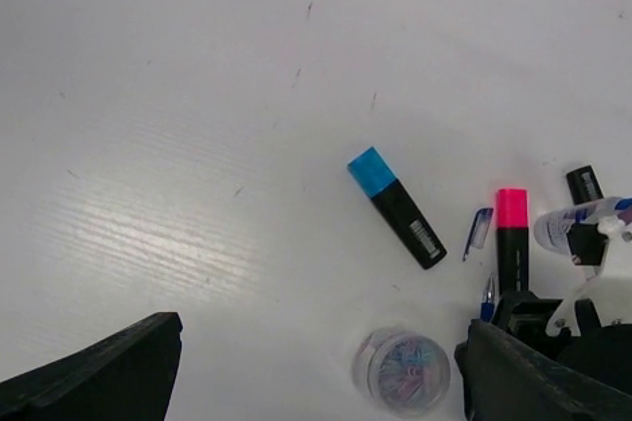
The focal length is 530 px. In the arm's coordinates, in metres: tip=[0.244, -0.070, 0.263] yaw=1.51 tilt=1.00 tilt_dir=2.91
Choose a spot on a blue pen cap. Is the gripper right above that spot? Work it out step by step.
Blue pen cap: pixel (370, 170)
Spot straight below the gripper: (244, 322)
Error right in the picture ≈ 0.091 m
Error up in the picture ≈ 0.118 m
Picture right, in the arm's axes = (cos(yaw), sin(yaw)) = (cos(1.51), sin(1.51)) = (0.061, 0.998)
Picture up, in the arm's axes = (-sin(yaw), cos(yaw)) = (-0.998, 0.061)
Move = error right * picture right + error up * picture up = 0.091 * (0.061, 0.998) + 0.118 * (-0.998, 0.061) = (-0.112, 0.098) m
New position = tip + move = (0.244, -0.070) + (-0.112, 0.098) = (0.132, 0.028) m
Length of the move = sqrt((-0.112)^2 + 0.098^2) = 0.149 m
Lined up (within 0.02 m)? 0.149 >= 0.02, so no
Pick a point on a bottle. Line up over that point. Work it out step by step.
Bottle: pixel (551, 227)
Spot straight below the gripper: (244, 322)
Error right in the picture ≈ 0.246 m
Error up in the picture ≈ 0.080 m
Picture right, in the arm's axes = (cos(yaw), sin(yaw)) = (cos(1.51), sin(1.51)) = (0.061, 0.998)
Picture up, in the arm's axes = (-sin(yaw), cos(yaw)) = (-0.998, 0.061)
Move = error right * picture right + error up * picture up = 0.246 * (0.061, 0.998) + 0.080 * (-0.998, 0.061) = (-0.065, 0.250) m
New position = tip + move = (0.244, -0.070) + (-0.065, 0.250) = (0.179, 0.180) m
Length of the move = sqrt((-0.065)^2 + 0.250^2) = 0.258 m
Lined up to begin with (within 0.02 m)? 0.258 >= 0.02, so no
